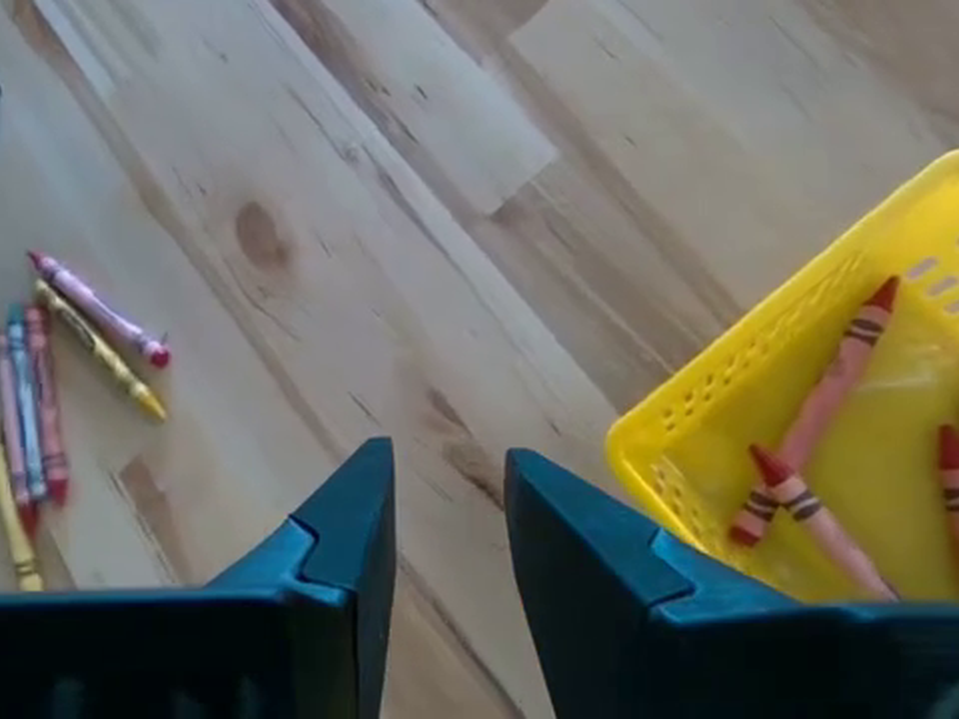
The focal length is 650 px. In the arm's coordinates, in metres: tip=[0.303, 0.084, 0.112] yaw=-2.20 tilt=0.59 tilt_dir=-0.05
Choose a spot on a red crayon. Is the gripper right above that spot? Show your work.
Red crayon: at (846, 368)
Where the gripper would land: (557, 457)
Error right in the image ~ 0.087 m
Error up in the image ~ 0.027 m
Image right, in the arm's axes = (cos(yaw), sin(yaw)) = (cos(-2.20), sin(-2.20)) = (-0.589, -0.808)
Image up, in the arm's axes = (-sin(yaw), cos(yaw)) = (0.808, -0.589)
Move = error right * image right + error up * image up = 0.087 * (-0.589, -0.808) + 0.027 * (0.808, -0.589) = (-0.029, -0.086) m
Goal = tip + move = (0.303, 0.084) + (-0.029, -0.086) = (0.274, -0.002) m
Length of the move = sqrt((-0.029)**2 + (-0.086)**2) = 0.091 m
Lined up (within 0.02 m)? 0.091 >= 0.02, so no
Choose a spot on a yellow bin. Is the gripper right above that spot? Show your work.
Yellow bin: at (944, 236)
Where the gripper would land: (557, 457)
Error right in the image ~ 0.104 m
Error up in the image ~ 0.059 m
Image right, in the arm's axes = (cos(yaw), sin(yaw)) = (cos(-2.20), sin(-2.20)) = (-0.589, -0.808)
Image up, in the arm's axes = (-sin(yaw), cos(yaw)) = (0.808, -0.589)
Move = error right * image right + error up * image up = 0.104 * (-0.589, -0.808) + 0.059 * (0.808, -0.589) = (-0.014, -0.119) m
Goal = tip + move = (0.303, 0.084) + (-0.014, -0.119) = (0.289, -0.035) m
Length of the move = sqrt((-0.014)**2 + (-0.119)**2) = 0.120 m
Lined up (within 0.02 m)? 0.120 >= 0.02, so no
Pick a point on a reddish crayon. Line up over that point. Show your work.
Reddish crayon: at (52, 270)
Where the gripper would land: (557, 457)
Error right in the image ~ -0.220 m
Error up in the image ~ 0.082 m
Image right, in the arm's axes = (cos(yaw), sin(yaw)) = (cos(-2.20), sin(-2.20)) = (-0.589, -0.808)
Image up, in the arm's axes = (-sin(yaw), cos(yaw)) = (0.808, -0.589)
Move = error right * image right + error up * image up = -0.220 * (-0.589, -0.808) + 0.082 * (0.808, -0.589) = (0.196, 0.129) m
Goal = tip + move = (0.303, 0.084) + (0.196, 0.129) = (0.499, 0.213) m
Length of the move = sqrt(0.196**2 + 0.129**2) = 0.235 m
Lined up already (within 0.02 m)? 0.235 >= 0.02, so no
